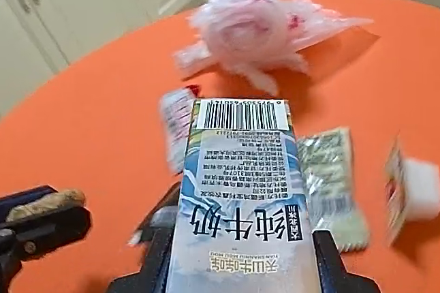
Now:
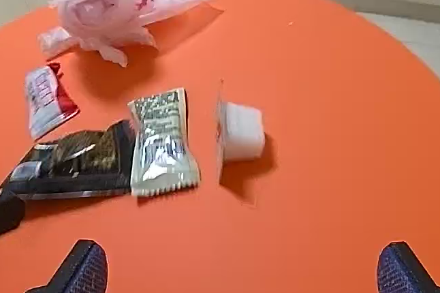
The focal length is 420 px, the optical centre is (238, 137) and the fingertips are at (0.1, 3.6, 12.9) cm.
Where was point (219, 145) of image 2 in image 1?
[392, 204]
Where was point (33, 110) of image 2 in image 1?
[172, 140]
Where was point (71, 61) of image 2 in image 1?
[211, 83]
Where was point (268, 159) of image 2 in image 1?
out of view
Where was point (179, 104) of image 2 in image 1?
[344, 149]
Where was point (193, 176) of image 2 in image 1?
[364, 237]
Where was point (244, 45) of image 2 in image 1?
[405, 79]
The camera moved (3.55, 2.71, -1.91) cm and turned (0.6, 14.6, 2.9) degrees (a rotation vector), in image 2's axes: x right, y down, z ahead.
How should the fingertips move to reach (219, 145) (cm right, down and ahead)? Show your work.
Match in image 1: (392, 204)
Lens distortion: too large to triangulate
Depth ≈ 22.1 cm
Right of the camera = (x - centre x) · depth / focal length = (219 - 238) · 22.1 / 420 = -1.0 cm
Down from the camera = (y - centre y) · depth / focal length = (145 - 137) · 22.1 / 420 = 0.4 cm
Offset = (right, down, depth) - fingertips = (-1.0, 0.4, 22.1) - (0.1, 3.6, 12.9) = (-1.1, -3.2, 9.2) cm
Would the fingertips close on that exact spot? no
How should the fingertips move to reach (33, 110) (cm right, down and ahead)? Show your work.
Match in image 1: (172, 140)
Lens distortion: significant, but it mostly cancels in the depth
With the camera's turn undone = (172, 140) rotated by (-0.6, -14.6, -2.9) degrees = (56, 151)
Disparity in y = 151 - 110 = 41 px
Pixels from centre = 151 - 137 = 14 px
Depth = (focal length · move down - pixels from centre · move ahead) / disparity = (420 · 2.71 - 14 · (-1.91)) / 41 = (1138.2 - (-26.74)) / 41 = 1164.94 / 41 = 28.4 cm
Right of the camera ≈ -15.2 cm
Down from the camera ≈ -2.0 cm
Offset = (right, down, depth) - fingertips = (-15.2, -2.0, 28.4) - (0.1, 3.6, 12.9) = (-15.3, -5.6, 15.5) cm
Would the fingertips close on that exact spot? no
